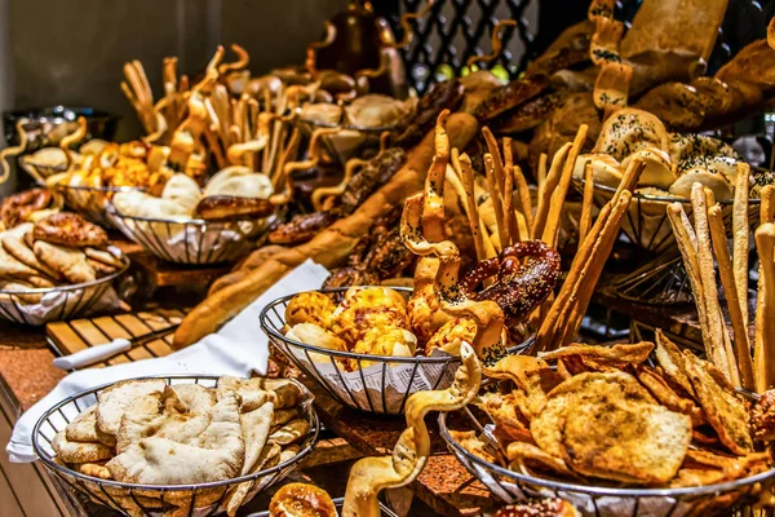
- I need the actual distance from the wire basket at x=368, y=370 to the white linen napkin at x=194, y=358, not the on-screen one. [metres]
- Roughly 0.39 m
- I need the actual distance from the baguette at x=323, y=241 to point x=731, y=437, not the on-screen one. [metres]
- Roughly 0.74 m
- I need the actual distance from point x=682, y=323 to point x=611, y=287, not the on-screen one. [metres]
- Roughly 0.11 m
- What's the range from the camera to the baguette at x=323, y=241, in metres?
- Roughly 1.75 m
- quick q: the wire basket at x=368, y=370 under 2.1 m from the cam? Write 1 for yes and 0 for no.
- 1
